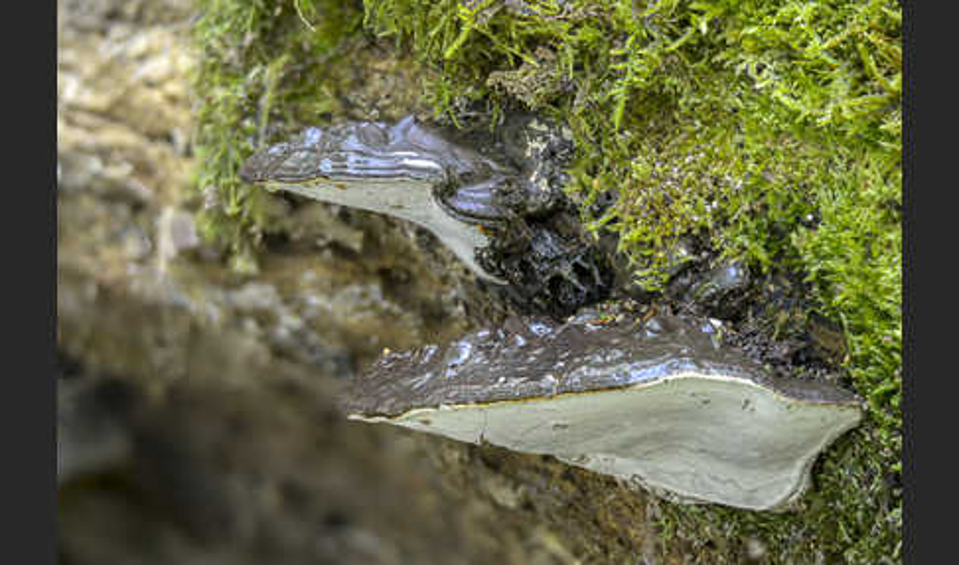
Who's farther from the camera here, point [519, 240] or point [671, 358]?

point [519, 240]

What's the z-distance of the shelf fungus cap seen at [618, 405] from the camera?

28.3 cm

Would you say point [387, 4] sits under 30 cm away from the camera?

no

